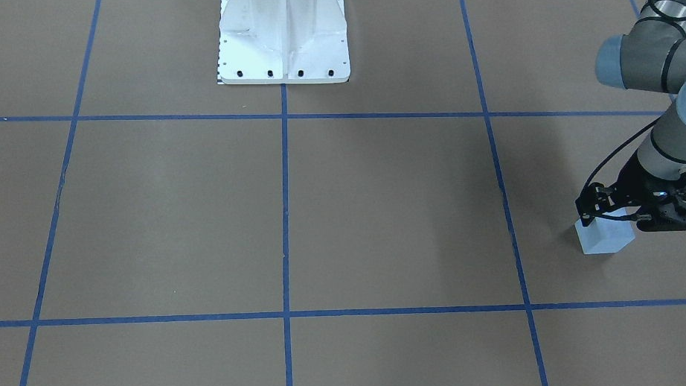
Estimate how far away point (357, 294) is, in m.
0.853
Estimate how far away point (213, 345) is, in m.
0.808
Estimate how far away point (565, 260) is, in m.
0.896
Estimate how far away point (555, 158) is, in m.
0.983
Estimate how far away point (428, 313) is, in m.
0.847
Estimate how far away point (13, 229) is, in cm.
87.7
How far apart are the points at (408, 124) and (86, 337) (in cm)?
68.9
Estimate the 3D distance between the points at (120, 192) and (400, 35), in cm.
66.6
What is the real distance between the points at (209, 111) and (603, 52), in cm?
68.3
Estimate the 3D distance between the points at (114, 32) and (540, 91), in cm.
88.8
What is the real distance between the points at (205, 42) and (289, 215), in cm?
43.9
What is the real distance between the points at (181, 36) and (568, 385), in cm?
97.9
